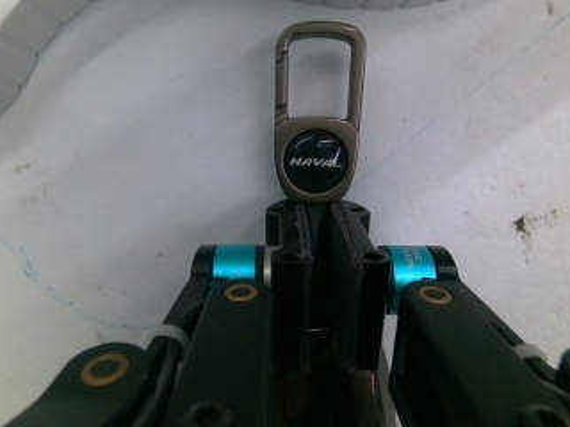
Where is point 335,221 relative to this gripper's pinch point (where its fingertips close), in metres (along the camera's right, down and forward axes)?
(0.004, -0.006, -0.029)

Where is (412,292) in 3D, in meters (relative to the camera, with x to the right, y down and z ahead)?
(0.023, 0.014, 0.070)

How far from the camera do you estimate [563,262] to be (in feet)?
0.37

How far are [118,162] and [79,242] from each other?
2.6 cm

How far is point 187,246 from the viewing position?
10.8 cm

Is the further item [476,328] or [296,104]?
[296,104]

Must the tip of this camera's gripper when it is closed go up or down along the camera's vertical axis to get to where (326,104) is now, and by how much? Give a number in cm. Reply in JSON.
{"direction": "up", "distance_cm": 3.7}

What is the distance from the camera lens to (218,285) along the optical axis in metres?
0.07

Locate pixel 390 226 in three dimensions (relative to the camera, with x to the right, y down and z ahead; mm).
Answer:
(30, 4, 110)

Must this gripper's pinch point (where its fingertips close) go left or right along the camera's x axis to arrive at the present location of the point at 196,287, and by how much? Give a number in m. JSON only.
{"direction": "left", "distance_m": 0.024}

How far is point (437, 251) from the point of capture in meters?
0.08

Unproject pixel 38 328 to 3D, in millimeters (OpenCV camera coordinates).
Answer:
(-72, 33, 110)

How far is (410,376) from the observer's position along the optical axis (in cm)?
6.7

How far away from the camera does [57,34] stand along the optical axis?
0.324 feet

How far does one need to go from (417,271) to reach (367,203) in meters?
0.04

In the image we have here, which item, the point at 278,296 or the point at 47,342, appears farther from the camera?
the point at 47,342

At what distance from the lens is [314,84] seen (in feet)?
0.34

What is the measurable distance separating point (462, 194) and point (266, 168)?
0.06 metres

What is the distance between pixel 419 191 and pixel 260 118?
0.158 ft

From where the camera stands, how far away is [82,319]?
0.362 feet

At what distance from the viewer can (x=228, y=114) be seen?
4.07 inches

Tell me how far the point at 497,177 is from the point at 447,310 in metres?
0.06

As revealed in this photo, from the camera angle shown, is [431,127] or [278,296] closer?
[278,296]

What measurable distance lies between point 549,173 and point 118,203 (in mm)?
121

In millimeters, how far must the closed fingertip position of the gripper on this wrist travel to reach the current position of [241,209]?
22
